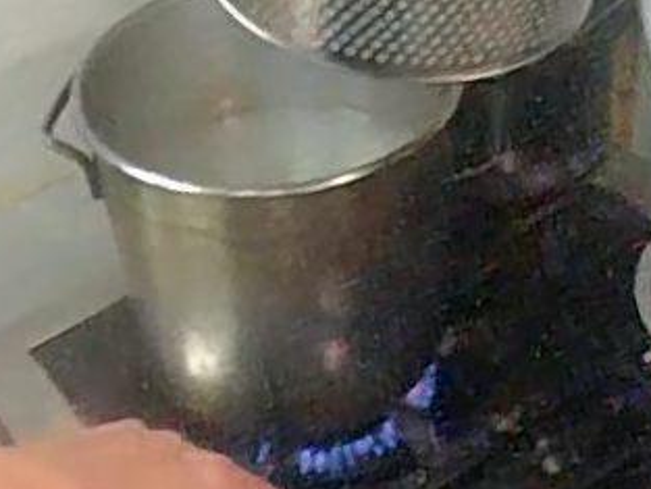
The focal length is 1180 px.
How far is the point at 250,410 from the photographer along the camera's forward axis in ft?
3.072

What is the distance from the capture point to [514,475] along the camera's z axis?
89.4 centimetres

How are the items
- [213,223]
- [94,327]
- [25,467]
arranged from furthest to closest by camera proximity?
[94,327]
[213,223]
[25,467]

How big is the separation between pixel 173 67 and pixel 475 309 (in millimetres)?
314

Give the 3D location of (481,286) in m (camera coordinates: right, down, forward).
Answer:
(0.122, 0.032, 0.933)

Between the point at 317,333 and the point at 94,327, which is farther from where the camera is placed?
the point at 94,327

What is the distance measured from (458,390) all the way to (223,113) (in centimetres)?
29.6

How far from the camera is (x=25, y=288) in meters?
1.236

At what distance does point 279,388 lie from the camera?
0.936 metres

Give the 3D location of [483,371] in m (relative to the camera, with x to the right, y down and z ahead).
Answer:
(0.124, 0.099, 0.944)

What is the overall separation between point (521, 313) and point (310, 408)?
181mm

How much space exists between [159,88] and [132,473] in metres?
0.551

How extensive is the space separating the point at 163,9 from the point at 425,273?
0.294 metres

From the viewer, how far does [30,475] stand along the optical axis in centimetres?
45.8

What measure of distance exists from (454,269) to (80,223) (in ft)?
1.584

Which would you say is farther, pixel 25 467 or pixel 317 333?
pixel 317 333

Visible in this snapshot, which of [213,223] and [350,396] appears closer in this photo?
[213,223]

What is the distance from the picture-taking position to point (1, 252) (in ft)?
4.009

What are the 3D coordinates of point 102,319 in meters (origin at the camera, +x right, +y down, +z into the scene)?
(-0.192, 0.064, 1.024)

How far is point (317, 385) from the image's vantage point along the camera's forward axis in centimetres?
93.9

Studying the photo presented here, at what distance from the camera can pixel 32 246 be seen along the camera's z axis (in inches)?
48.64

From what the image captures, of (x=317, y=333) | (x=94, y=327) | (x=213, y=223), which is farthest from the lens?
(x=94, y=327)

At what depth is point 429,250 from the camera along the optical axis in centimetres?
92.4
